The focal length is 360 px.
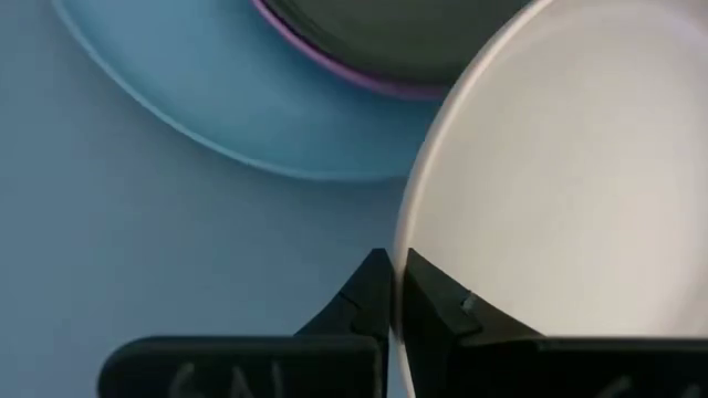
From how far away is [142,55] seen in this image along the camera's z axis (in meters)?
0.156

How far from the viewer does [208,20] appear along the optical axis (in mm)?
168

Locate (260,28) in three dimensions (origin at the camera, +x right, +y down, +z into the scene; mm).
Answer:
(-47, -85, 175)

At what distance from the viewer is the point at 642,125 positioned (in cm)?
13.3

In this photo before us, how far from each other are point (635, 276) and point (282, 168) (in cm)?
16.0

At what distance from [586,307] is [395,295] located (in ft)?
0.328

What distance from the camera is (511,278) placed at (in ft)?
0.423

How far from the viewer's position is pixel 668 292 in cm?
15.3

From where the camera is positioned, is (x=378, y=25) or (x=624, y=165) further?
(x=378, y=25)

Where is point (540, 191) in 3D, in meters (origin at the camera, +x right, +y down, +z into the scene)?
(0.066, -0.003, 0.127)

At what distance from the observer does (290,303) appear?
0.180 meters

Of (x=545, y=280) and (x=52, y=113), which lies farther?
(x=52, y=113)

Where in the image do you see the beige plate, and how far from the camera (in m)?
(564, 189), 0.130 m

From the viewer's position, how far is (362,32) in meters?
0.175

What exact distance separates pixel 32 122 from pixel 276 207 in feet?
0.361

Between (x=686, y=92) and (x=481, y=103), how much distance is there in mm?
89

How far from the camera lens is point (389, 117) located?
18.9 centimetres
